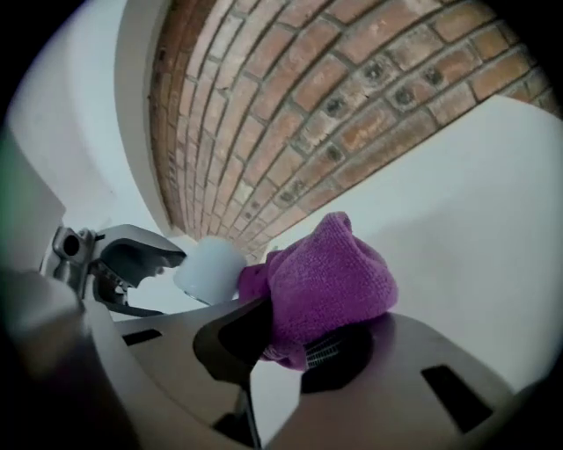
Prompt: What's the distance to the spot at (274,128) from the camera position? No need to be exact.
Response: The depth is 0.25m.

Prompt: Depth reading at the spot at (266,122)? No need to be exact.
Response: 0.24m.

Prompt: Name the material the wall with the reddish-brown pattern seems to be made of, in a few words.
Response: Bricks and mortar.

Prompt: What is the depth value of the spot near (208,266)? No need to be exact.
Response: That's 0.11m.

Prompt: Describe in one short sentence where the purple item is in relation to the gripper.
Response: The purple item is at the tips of the gripper's black fingers.

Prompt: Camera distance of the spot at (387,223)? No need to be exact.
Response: It's roughly 0.17m from the lens.

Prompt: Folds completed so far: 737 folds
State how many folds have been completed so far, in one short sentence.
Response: So far, 737 folds have been completed.

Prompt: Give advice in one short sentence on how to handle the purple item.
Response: Pinch it firmly between the fingers, since it is soft and will fold and change shape.

